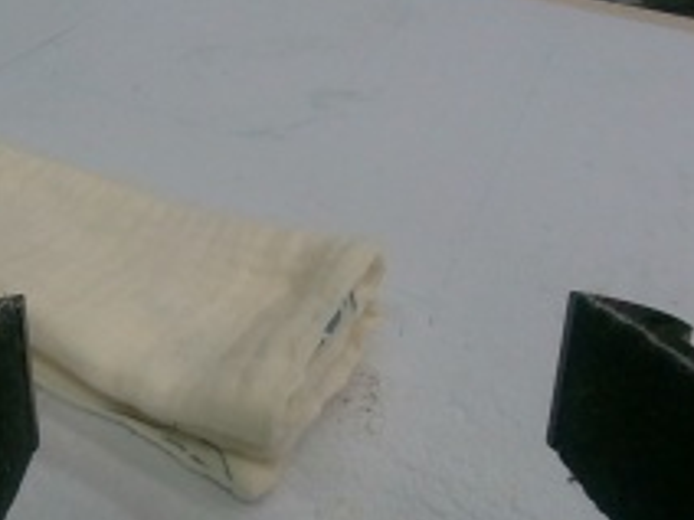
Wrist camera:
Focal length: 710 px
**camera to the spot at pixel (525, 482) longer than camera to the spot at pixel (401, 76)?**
No

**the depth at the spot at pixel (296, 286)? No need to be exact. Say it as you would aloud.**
One hundred eighty-six millimetres

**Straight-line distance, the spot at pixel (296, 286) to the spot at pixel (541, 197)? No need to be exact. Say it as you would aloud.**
One hundred seventeen millimetres

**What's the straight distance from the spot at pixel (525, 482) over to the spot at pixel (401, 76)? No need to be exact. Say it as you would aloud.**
One hundred ninety-nine millimetres

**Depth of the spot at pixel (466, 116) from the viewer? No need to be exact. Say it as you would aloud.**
Three hundred three millimetres

